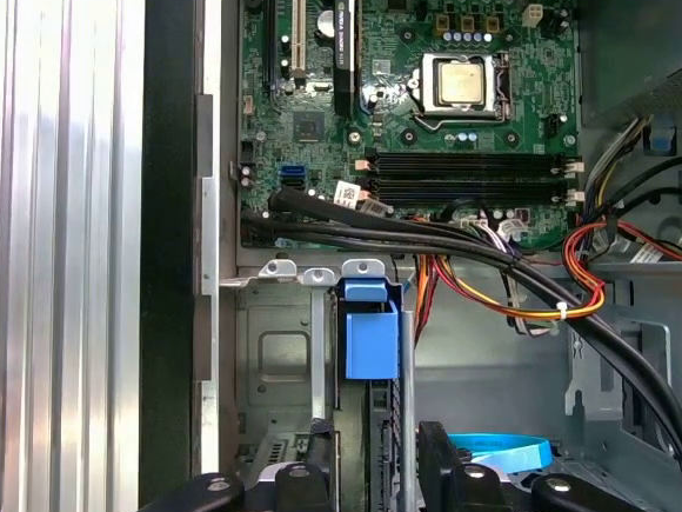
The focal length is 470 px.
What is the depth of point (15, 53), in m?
0.340
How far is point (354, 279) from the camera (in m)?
0.189
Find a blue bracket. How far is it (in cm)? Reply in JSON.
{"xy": [372, 340], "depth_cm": 18.5}
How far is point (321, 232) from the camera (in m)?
0.263
